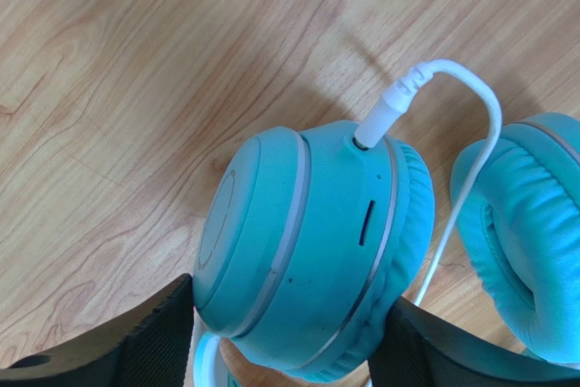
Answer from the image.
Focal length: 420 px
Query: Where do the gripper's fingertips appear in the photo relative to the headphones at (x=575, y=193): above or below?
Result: Below.
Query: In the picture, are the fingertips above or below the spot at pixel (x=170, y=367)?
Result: Above.
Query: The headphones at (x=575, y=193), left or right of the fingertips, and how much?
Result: 8.3 cm right.
